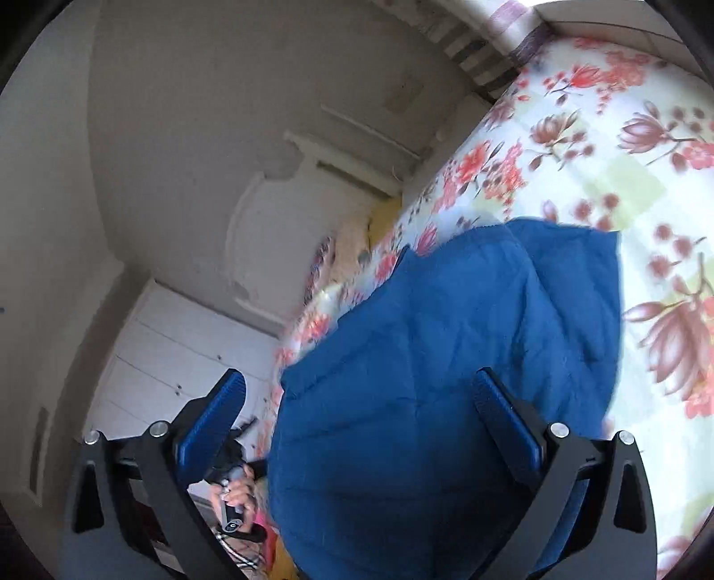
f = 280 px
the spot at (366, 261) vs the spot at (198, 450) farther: spot at (366, 261)
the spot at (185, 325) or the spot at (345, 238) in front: spot at (345, 238)
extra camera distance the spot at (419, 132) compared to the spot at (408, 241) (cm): 55.0
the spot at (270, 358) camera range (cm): 250.2
